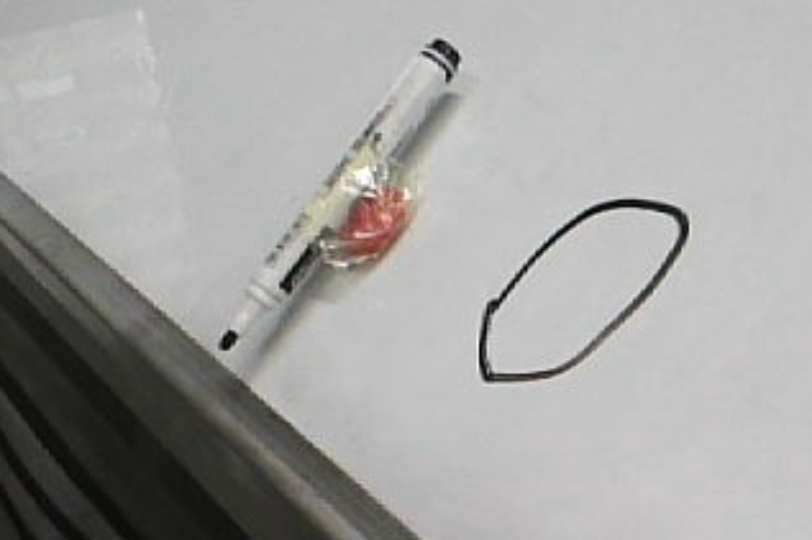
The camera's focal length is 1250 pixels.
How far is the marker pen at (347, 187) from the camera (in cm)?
44.8
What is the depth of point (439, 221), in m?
0.44
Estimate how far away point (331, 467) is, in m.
0.42
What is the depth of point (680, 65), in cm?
40.5
